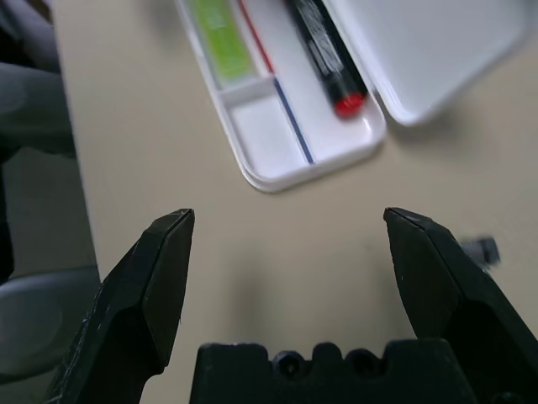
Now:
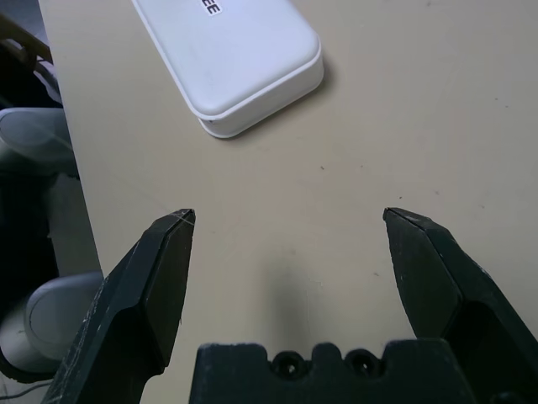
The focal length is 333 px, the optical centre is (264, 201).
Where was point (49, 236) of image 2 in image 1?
[7, 220]
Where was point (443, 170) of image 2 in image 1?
hidden
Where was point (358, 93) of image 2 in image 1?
[411, 175]
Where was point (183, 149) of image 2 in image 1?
[220, 197]
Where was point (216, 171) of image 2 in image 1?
[256, 231]
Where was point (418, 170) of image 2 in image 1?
hidden
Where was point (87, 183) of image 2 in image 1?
[101, 216]
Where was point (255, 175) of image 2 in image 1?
[298, 244]
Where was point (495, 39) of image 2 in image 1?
out of view
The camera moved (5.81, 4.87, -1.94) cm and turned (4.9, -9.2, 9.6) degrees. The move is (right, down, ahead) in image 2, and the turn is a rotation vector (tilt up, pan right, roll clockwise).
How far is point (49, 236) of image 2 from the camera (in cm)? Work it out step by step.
In image 1: (7, 220)
Lens distortion: small
Without the rotation = (7, 220) rotated by (-4.9, 9.2, -9.6) degrees = (89, 280)
Disparity in y = 280 - 236 = 44 px
Pixels from centre = 280 - 201 = 79 px
Depth = (focal length · move down - pixels from centre · move ahead) / disparity = (333 · 4.87 - 79 · (-1.94)) / 44 = (1621.71 - (-153.26)) / 44 = 1774.97 / 44 = 40.3 cm
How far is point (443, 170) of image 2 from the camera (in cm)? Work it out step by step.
In image 1: hidden, so can't triangulate
Depth ≈ 17.5 cm
